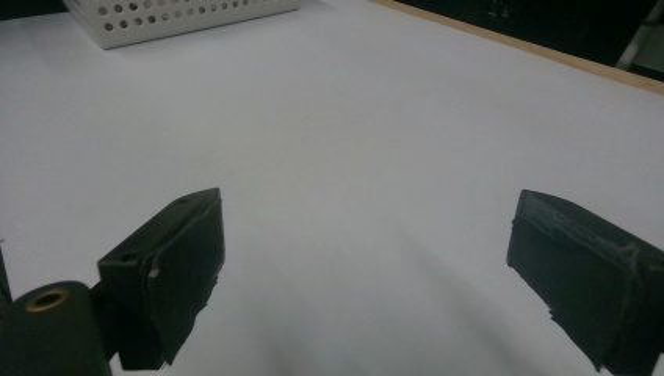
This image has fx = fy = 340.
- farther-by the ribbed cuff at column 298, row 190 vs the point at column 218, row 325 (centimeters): not in view
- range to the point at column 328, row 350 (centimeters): 14.8
